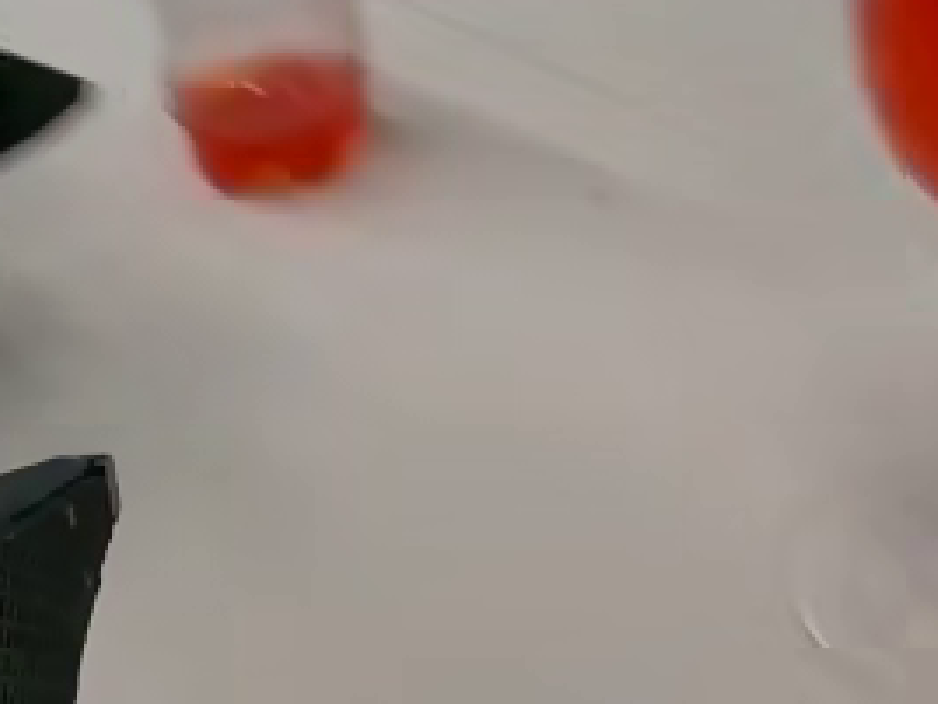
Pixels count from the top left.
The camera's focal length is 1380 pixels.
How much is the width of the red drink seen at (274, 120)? 5.1 cm.
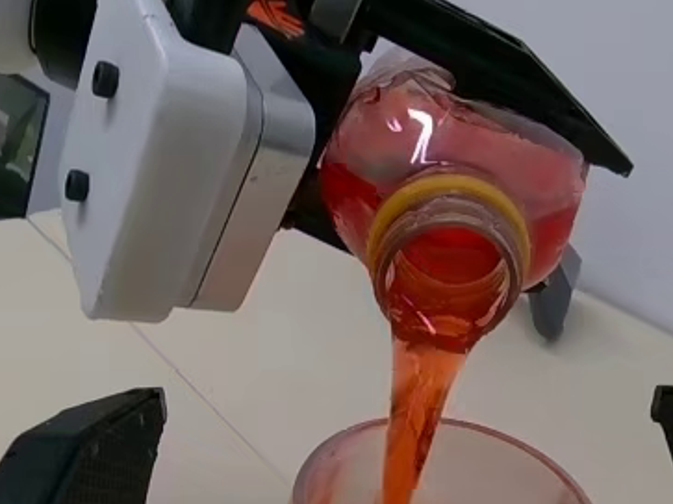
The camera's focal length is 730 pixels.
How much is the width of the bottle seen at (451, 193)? 5.6 cm.
